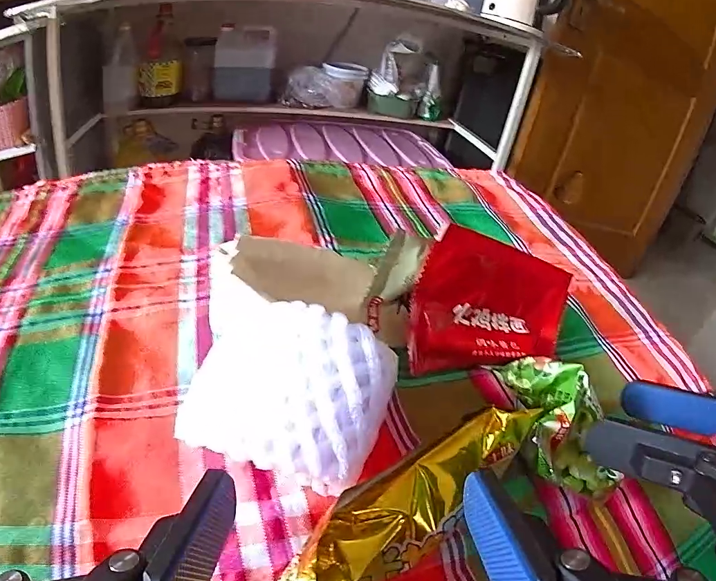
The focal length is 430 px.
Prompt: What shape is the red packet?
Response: Flat and roughly rectangular

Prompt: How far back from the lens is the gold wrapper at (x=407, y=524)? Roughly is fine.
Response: The camera is 11 cm from the gold wrapper at (x=407, y=524).

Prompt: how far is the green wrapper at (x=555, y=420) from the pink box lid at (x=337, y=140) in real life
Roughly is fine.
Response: About 102 cm, straight-line.

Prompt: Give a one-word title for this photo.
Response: Wrappers

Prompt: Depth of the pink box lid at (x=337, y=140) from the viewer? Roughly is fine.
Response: It's roughly 105 cm from the lens.

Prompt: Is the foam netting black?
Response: No, the foam netting is white.

